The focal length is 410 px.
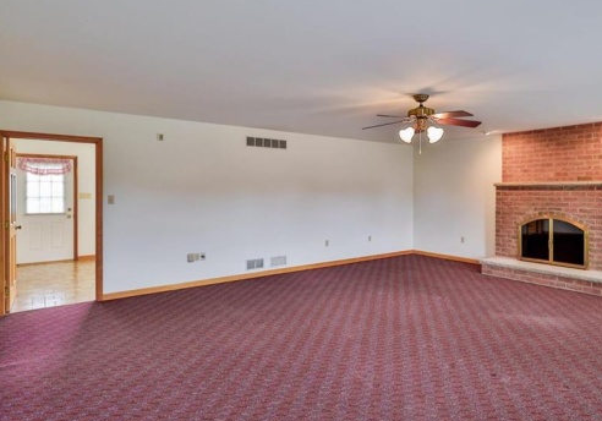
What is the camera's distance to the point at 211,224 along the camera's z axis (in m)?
6.05

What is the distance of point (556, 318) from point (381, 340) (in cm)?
205

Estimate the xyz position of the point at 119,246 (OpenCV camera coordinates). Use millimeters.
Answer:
(-2319, 457, 5331)

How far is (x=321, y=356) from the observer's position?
3.38 meters

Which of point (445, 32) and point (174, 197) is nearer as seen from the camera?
point (445, 32)

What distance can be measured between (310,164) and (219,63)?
393cm

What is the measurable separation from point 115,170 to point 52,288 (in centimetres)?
205

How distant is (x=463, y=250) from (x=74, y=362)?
6473 mm

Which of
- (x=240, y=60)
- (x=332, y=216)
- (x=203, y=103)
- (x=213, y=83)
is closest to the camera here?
(x=240, y=60)

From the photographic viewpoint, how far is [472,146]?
7335 millimetres

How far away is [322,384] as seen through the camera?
291 centimetres

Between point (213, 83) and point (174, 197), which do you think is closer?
point (213, 83)

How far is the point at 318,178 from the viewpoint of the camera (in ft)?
23.4

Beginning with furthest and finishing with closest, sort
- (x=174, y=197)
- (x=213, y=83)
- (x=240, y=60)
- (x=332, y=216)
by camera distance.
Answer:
(x=332, y=216)
(x=174, y=197)
(x=213, y=83)
(x=240, y=60)

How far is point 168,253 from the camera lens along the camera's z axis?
5.70m

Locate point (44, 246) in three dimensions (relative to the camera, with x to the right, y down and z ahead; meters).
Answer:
(-4.80, 0.67, 7.87)

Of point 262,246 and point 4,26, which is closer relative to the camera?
point 4,26

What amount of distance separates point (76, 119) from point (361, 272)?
465cm

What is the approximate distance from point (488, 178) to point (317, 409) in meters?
5.90

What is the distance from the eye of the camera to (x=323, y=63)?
10.3 ft

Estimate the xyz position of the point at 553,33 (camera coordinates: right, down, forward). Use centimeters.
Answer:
(161, -113, 248)

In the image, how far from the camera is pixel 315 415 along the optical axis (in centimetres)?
253

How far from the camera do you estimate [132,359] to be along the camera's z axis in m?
3.41
